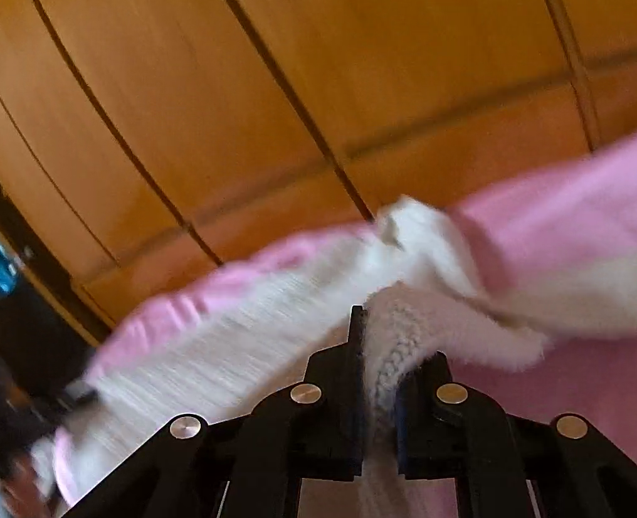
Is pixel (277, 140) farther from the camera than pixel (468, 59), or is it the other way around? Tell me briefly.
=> Pixel (277, 140), it's more distant.
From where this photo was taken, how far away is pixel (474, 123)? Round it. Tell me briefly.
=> 0.46 m or so.
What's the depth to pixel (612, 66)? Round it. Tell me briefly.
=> It's roughly 0.34 m from the lens.
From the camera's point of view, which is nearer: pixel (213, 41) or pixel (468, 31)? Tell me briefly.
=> Pixel (468, 31) is nearer.
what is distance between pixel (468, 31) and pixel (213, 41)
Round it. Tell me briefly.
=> 0.34 m or so.
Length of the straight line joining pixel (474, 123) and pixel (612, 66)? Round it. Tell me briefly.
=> Roughly 0.21 m in a straight line.
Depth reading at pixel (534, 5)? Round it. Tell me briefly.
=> About 0.32 m.
